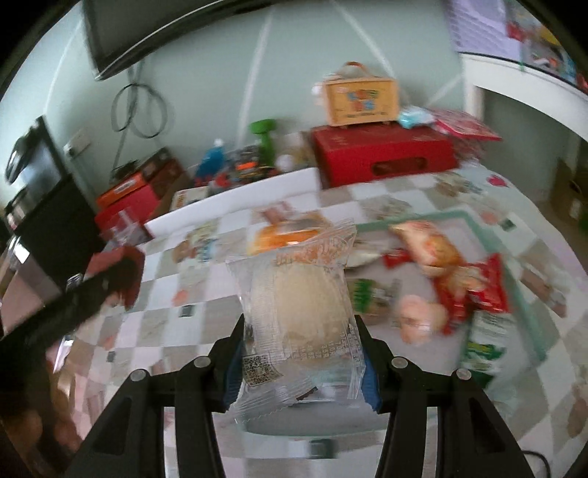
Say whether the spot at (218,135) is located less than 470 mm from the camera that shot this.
No

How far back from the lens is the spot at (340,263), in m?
About 0.120 m

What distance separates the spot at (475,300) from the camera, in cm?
About 15.8 cm

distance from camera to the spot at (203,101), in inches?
About 20.1 in

